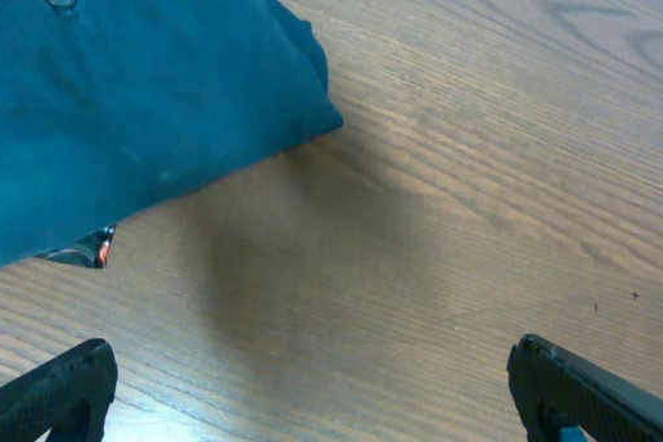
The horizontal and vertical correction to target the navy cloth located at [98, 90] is four inches to the left and one inch up.
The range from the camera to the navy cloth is eight inches.
